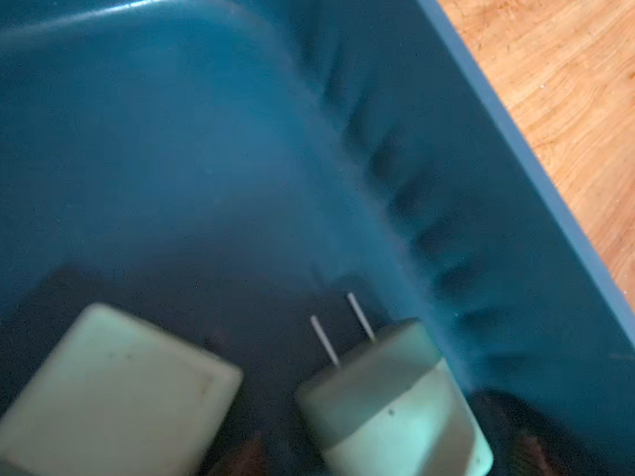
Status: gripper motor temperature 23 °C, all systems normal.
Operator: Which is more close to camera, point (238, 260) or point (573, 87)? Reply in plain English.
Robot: Of the two, point (238, 260) and point (573, 87), the one nearest the camera is point (238, 260).
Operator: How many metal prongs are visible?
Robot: Two metal prongs are visible.
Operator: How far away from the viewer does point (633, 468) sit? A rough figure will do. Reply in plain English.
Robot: Point (633, 468) sits 90 mm from the camera.
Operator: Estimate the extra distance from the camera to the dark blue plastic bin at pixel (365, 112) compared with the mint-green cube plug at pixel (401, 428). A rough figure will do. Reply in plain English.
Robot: The camera's distance to the dark blue plastic bin at pixel (365, 112) is greater than its distance to the mint-green cube plug at pixel (401, 428) by 36 mm.
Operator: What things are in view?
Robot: A blue plastic bin, a pale green plug with prongs, another pale green blocky object and a wooden surface.
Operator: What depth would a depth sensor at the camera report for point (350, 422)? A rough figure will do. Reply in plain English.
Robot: By my estimate, point (350, 422) is 99 mm from the camera.
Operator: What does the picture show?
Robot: A blue plastic bin on a wooden surface holds two pale green blocky objects, one of which has two metal prongs.
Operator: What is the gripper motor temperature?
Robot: 23 °C
